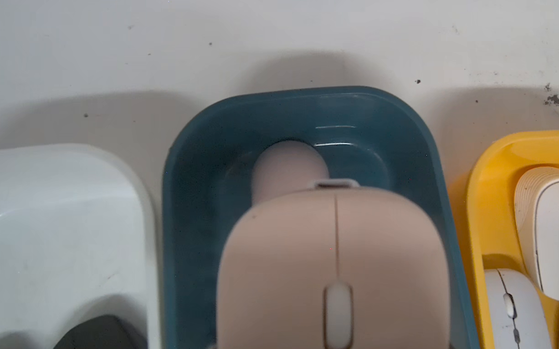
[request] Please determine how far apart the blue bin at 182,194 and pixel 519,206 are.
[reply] 248 millimetres
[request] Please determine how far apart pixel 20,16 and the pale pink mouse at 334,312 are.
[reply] 345 millimetres
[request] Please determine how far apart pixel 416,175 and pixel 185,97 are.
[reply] 191 millimetres
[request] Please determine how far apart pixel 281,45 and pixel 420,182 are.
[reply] 165 millimetres
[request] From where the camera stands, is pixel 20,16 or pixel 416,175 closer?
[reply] Pixel 416,175
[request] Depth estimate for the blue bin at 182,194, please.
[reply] 194 millimetres
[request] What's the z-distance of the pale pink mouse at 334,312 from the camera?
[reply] 67 millimetres
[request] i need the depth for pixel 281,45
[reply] 274 millimetres
